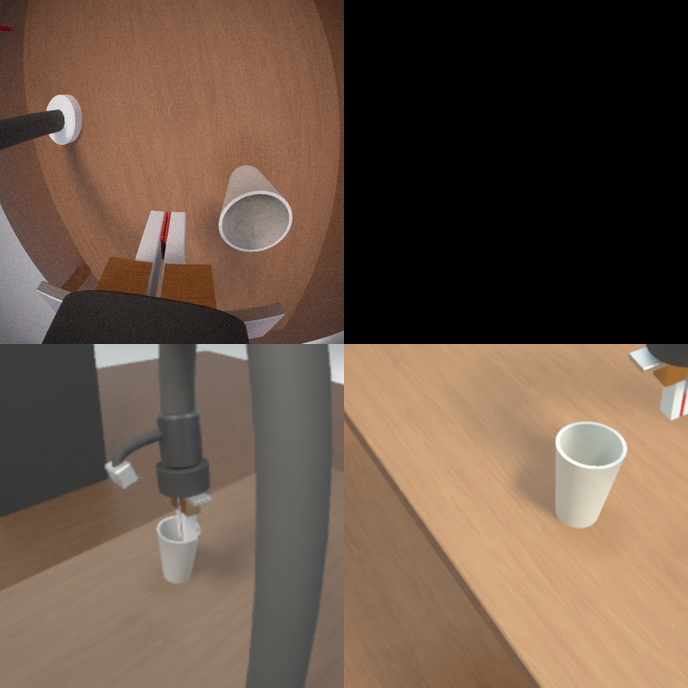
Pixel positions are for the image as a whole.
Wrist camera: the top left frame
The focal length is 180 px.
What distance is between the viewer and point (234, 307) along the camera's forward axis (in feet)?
1.121

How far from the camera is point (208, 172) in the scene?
0.795 ft

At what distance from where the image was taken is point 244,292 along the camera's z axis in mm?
311

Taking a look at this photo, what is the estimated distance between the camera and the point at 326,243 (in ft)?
3.332

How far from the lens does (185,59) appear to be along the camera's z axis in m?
0.198

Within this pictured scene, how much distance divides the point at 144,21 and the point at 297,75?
8.72 inches

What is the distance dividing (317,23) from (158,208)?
1.242 feet

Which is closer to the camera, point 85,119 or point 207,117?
point 207,117

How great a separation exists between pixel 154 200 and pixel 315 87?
0.290 meters

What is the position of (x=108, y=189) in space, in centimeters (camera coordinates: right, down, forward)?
(-11.3, 3.1, 30.4)

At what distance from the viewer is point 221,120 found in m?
0.213

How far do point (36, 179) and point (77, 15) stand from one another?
6.918 ft

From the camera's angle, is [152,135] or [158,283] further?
[158,283]

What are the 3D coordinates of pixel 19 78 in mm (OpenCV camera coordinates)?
(-1774, -1052, 1327)

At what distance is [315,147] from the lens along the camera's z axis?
185 millimetres

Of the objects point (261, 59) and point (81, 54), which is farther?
point (81, 54)

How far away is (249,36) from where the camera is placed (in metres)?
0.164
